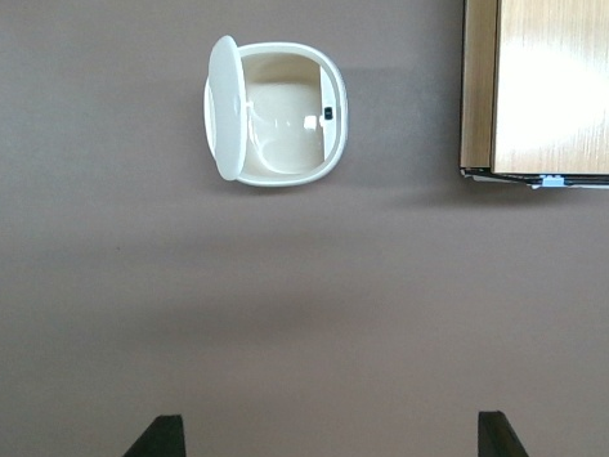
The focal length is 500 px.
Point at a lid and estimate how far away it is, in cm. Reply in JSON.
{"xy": [225, 95], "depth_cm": 43.5}
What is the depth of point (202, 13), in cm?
56.9
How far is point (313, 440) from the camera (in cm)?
65.4
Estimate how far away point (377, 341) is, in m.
0.634
